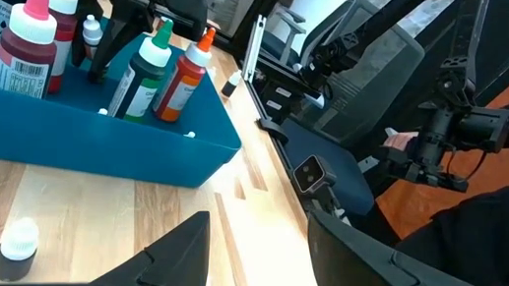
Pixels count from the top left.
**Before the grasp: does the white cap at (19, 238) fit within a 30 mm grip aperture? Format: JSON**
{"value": true}

